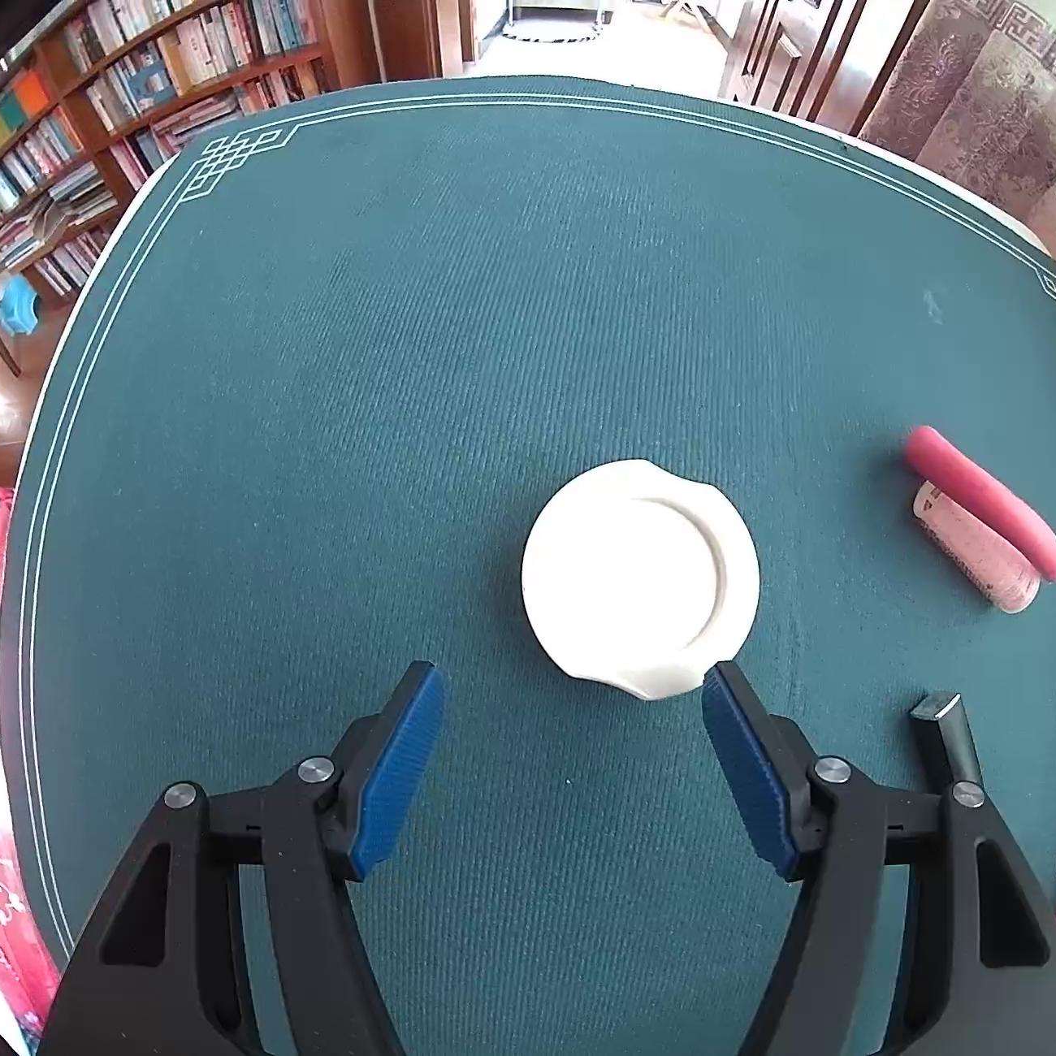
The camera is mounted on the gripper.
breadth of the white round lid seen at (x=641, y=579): 6.7 centimeters
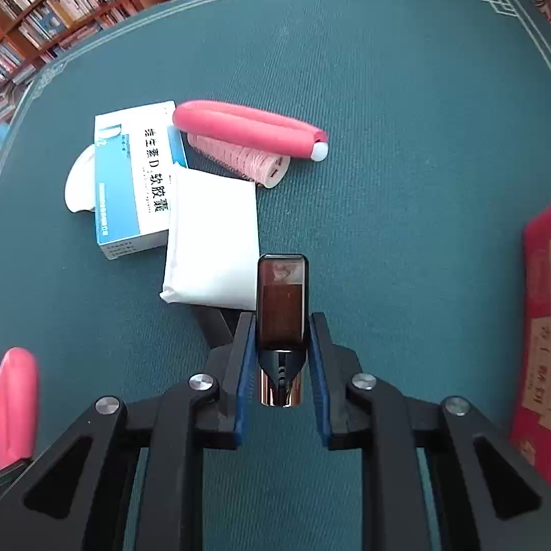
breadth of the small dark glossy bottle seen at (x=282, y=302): 1.9 centimeters
